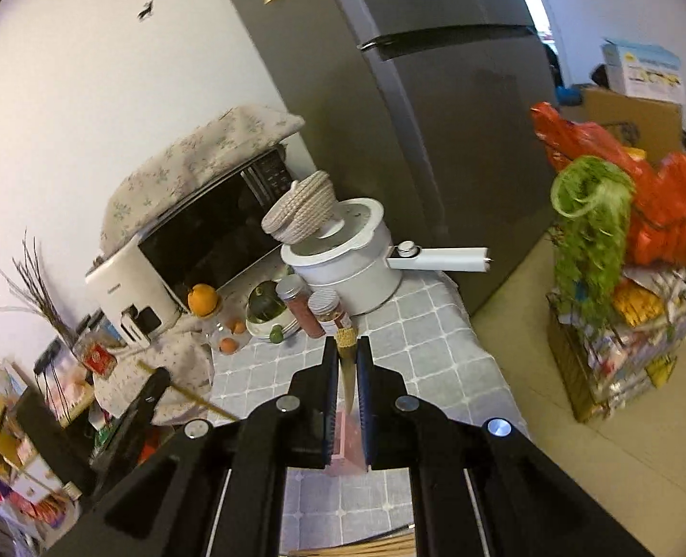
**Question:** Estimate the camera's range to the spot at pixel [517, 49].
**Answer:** 57.2 centimetres

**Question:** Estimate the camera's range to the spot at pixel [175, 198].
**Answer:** 60.1 centimetres

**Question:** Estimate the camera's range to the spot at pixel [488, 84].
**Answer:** 56.1 centimetres

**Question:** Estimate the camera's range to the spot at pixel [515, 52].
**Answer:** 57.1 centimetres

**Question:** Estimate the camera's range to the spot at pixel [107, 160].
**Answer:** 70.6 centimetres

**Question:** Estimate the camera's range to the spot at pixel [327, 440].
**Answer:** 7.1 centimetres

